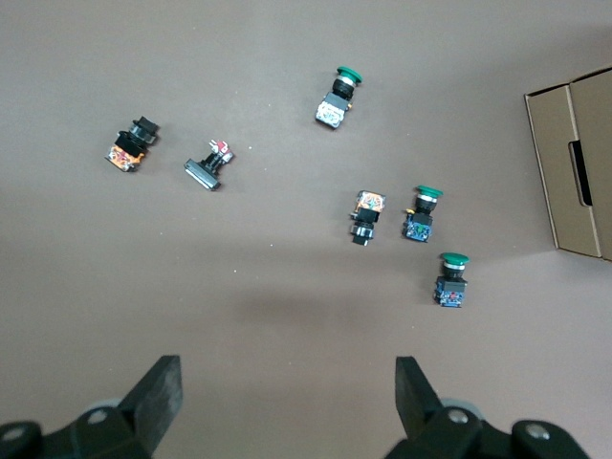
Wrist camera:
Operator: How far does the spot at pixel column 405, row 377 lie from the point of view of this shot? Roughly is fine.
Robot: 129 millimetres
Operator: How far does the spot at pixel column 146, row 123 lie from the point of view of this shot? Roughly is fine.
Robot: 499 millimetres
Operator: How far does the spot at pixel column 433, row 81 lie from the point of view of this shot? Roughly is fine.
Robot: 521 millimetres
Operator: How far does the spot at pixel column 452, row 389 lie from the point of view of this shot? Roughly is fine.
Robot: 587 millimetres
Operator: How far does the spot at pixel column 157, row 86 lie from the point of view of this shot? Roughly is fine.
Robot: 510 millimetres
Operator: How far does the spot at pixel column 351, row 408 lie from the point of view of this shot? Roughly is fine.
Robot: 586 millimetres
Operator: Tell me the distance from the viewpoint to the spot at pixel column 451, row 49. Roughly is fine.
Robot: 516 millimetres
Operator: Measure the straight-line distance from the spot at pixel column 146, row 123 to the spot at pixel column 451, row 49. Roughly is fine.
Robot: 435 millimetres
